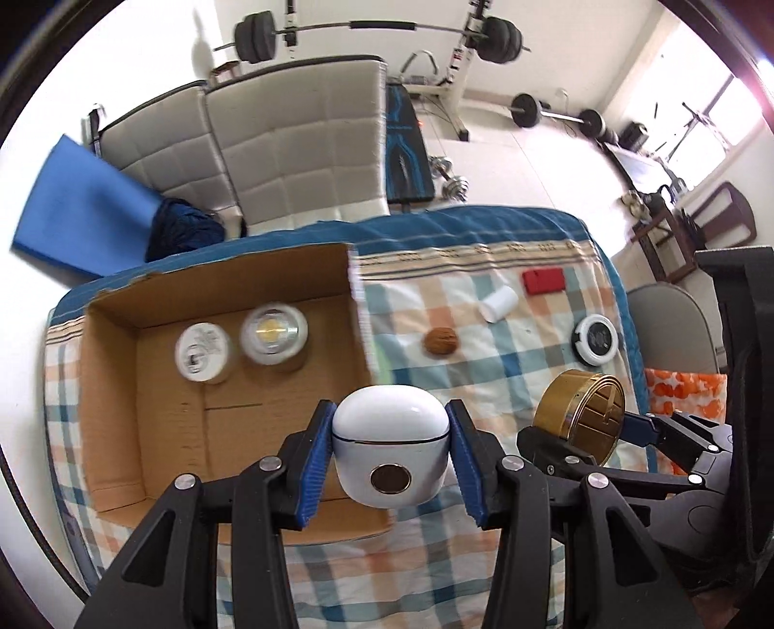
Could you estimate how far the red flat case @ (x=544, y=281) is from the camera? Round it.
Around 15 inches

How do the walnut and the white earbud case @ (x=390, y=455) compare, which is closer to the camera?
The white earbud case

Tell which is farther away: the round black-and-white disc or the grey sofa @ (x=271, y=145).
The grey sofa

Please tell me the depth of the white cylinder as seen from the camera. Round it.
Around 14 inches

